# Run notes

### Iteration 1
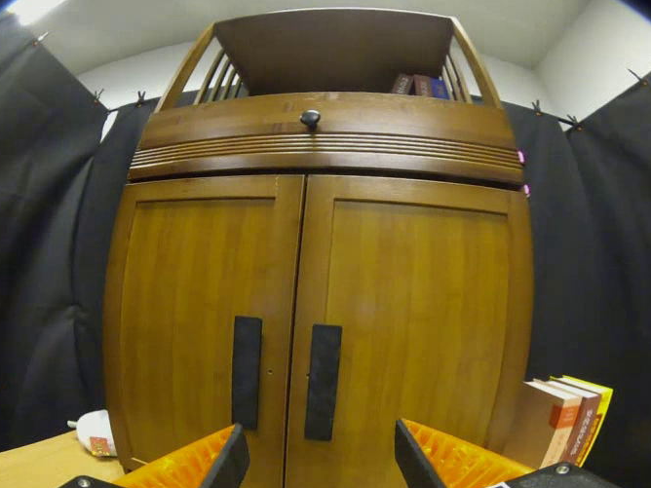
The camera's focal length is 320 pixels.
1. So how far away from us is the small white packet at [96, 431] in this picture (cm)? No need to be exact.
38 cm
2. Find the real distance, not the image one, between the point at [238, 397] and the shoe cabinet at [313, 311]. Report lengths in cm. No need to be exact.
15 cm
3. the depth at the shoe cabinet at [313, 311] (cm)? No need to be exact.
33 cm

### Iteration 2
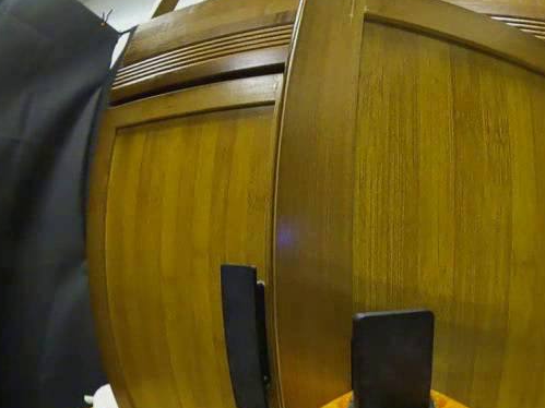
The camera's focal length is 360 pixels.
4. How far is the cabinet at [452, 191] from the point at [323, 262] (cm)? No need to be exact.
6 cm
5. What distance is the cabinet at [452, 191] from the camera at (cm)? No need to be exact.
13 cm

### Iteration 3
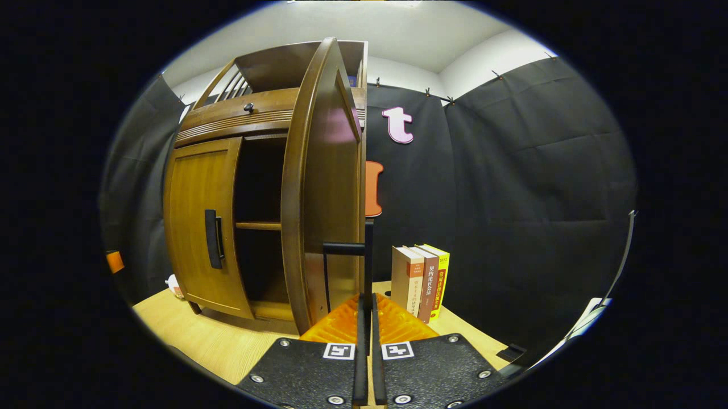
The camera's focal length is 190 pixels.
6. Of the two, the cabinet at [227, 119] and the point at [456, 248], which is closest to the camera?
the cabinet at [227, 119]
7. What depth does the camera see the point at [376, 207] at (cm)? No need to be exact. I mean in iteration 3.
51 cm
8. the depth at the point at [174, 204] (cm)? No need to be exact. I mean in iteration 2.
20 cm
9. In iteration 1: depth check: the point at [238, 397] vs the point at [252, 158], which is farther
the point at [252, 158]
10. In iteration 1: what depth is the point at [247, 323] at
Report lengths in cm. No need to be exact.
33 cm
